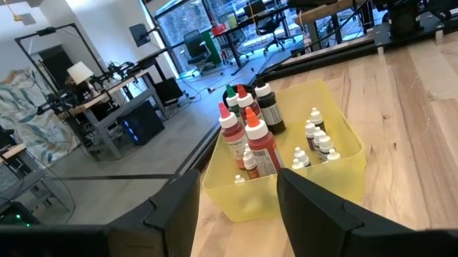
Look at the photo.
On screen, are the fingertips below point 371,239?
No.
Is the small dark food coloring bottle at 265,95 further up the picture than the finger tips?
Yes.
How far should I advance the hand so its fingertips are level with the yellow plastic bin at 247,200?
6.0 inches in the pointing direction.
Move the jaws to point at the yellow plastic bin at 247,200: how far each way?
Translate 1.0 inches to the right and 4.5 inches down.
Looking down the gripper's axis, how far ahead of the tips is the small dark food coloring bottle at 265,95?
Close to 13.4 inches.
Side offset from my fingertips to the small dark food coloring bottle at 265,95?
Best guess: 2.9 inches to the right.
